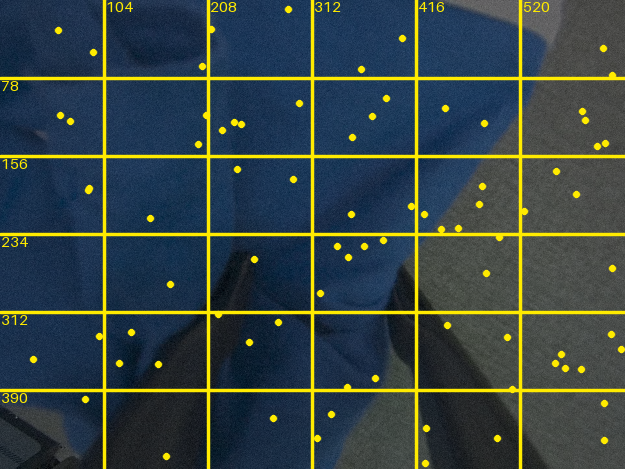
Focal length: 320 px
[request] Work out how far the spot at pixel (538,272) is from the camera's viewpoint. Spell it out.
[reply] ten centimetres
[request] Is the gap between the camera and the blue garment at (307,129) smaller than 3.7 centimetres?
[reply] no
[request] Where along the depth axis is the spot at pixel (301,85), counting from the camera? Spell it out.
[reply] nine centimetres
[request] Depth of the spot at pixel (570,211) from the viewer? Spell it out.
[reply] ten centimetres
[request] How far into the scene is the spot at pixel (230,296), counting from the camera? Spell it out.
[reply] eight centimetres
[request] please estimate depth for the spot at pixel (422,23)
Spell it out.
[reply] nine centimetres
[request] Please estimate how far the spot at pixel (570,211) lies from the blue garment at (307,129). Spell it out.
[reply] eight centimetres
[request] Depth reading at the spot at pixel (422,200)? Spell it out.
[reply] nine centimetres
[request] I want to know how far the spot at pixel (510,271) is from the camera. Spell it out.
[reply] ten centimetres
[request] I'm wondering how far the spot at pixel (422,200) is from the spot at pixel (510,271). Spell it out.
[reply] four centimetres
